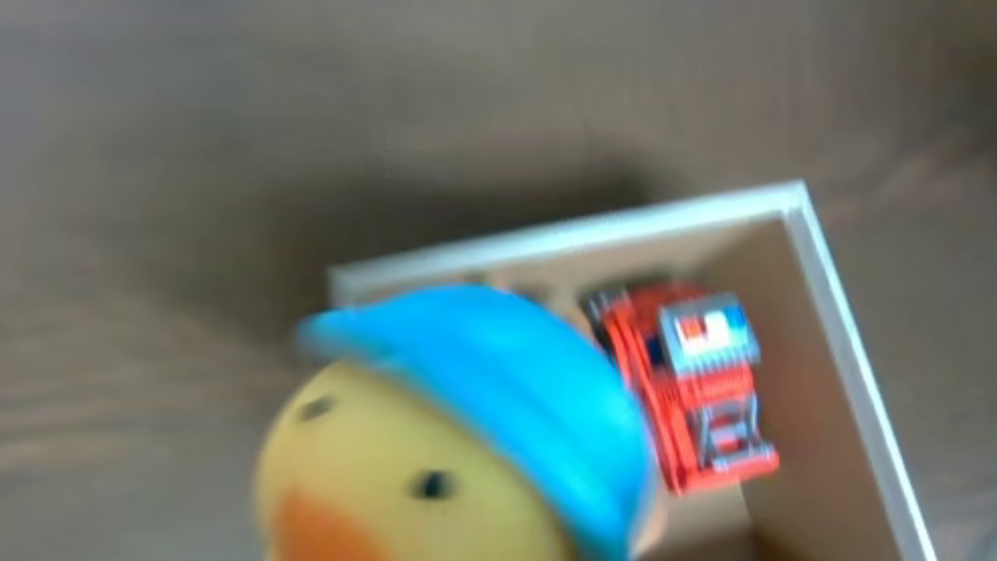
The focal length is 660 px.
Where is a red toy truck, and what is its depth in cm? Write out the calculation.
Location: (675, 331)
Opposite edges: (652, 286), (743, 480)
Apparent span = √((743 - 652)² + (480 - 286)²) = 214 px
Actual span ≈ 9.2 cm
Depth = focal length · actual span / apparent span = 660 · 9.2 / 214 = 28.4 cm
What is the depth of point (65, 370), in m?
0.305
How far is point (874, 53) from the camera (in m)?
0.404
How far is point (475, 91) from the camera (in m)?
0.361
